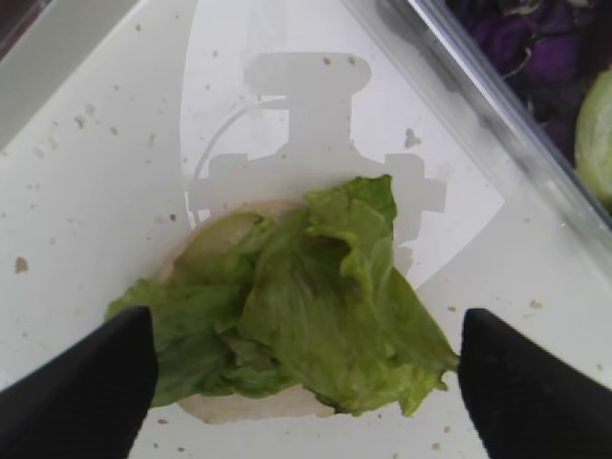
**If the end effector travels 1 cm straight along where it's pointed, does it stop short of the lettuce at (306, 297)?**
Yes

